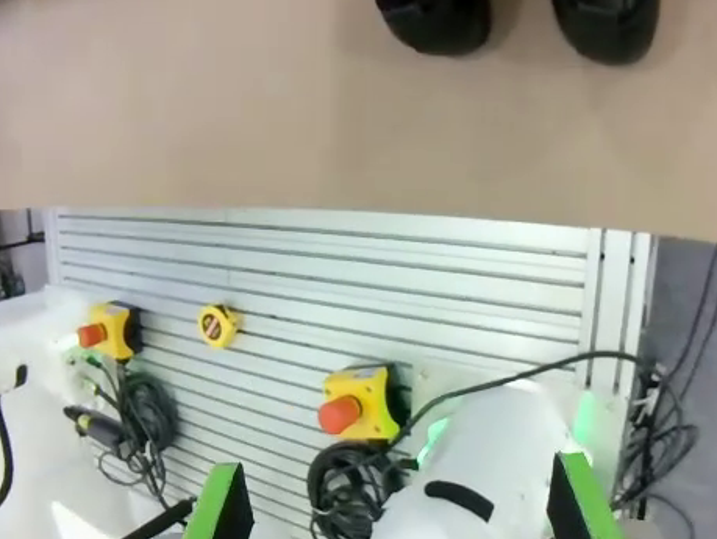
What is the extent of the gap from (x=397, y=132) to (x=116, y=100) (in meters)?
0.388

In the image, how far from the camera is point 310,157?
1.686 feet

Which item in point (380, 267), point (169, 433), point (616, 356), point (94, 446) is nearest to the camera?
point (616, 356)

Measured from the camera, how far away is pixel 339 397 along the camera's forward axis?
629 mm

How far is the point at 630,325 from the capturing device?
52.0 centimetres

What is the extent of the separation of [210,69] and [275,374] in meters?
0.420

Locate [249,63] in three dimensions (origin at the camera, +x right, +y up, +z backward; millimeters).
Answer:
(-108, 203, -528)

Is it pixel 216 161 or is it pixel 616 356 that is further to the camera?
pixel 216 161

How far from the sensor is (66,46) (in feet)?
2.243

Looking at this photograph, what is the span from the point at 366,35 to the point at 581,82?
0.610 ft

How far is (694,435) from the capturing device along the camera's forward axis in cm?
116.7

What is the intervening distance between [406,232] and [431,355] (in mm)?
144

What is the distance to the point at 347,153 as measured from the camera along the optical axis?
0.493 meters

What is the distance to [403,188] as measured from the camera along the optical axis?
47.2 centimetres

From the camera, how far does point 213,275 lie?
803 millimetres

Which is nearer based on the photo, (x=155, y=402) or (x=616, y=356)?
(x=616, y=356)

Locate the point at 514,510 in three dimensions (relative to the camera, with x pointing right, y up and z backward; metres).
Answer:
(0.130, -0.200, -0.434)

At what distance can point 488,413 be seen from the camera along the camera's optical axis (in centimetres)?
55.2

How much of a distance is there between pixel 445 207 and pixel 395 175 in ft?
0.168

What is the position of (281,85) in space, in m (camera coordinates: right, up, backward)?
(-0.073, 0.173, -0.513)

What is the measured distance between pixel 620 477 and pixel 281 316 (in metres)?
0.468

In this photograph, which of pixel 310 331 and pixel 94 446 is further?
pixel 94 446

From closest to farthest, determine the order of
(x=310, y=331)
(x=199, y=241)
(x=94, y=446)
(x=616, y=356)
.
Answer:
(x=616, y=356)
(x=310, y=331)
(x=199, y=241)
(x=94, y=446)
